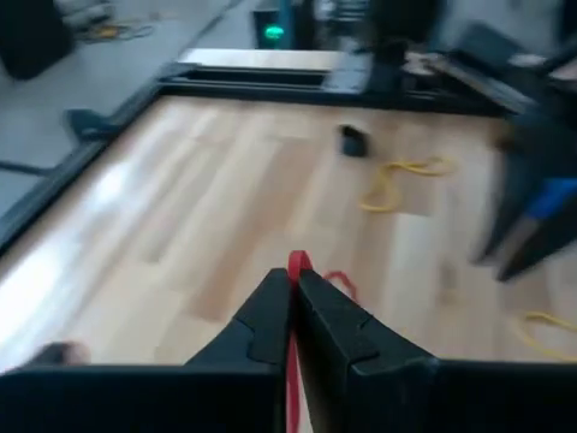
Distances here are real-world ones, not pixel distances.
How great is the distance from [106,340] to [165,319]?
0.055 metres

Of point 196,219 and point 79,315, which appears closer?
point 79,315

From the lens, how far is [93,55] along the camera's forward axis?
3198mm

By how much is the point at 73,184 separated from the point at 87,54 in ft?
11.076

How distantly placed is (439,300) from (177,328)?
230mm

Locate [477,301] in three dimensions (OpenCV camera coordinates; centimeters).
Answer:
(15.9, 7.2, 34.1)

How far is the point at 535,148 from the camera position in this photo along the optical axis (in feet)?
0.665

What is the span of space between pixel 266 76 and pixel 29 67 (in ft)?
10.683

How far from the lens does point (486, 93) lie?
523 mm

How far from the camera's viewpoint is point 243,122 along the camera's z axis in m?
0.573

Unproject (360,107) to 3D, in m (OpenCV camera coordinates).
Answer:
(0.101, -0.157, 0.573)

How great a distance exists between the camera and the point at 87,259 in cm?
40.5

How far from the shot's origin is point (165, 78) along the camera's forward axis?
0.661 metres

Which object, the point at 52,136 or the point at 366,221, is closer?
the point at 366,221

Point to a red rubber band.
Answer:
(296, 261)

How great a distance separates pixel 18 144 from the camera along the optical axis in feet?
7.559

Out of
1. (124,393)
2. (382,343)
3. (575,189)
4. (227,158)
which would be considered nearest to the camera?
(124,393)

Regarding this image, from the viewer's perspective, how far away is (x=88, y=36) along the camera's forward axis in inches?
138.72
